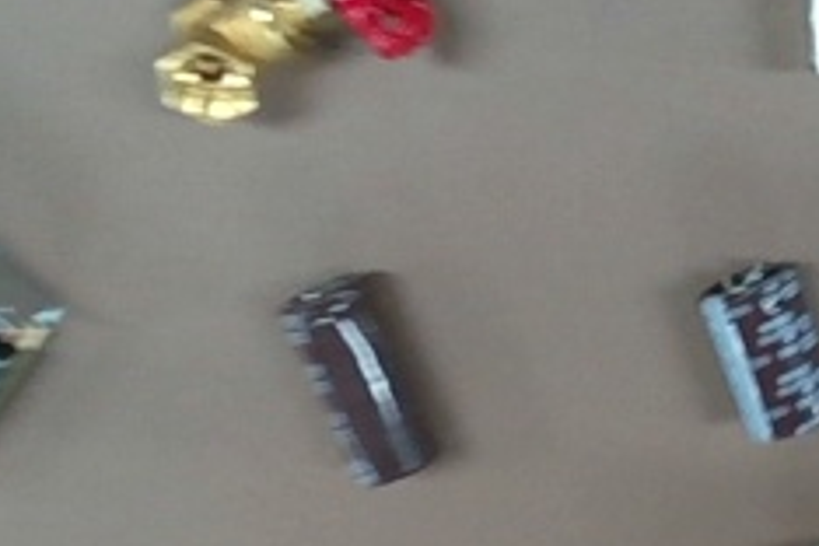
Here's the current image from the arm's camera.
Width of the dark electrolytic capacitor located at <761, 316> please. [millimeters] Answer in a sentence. To fit around the dark electrolytic capacitor located at <761, 316>, the fingers should spread 29 millimeters.
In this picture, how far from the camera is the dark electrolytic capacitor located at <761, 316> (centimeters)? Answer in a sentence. The estimated depth of the dark electrolytic capacitor located at <761, 316> from the camera is 39.2 centimeters.
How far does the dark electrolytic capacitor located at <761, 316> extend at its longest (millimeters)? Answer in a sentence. The physical length of the dark electrolytic capacitor located at <761, 316> comes to roughly 50 millimeters.
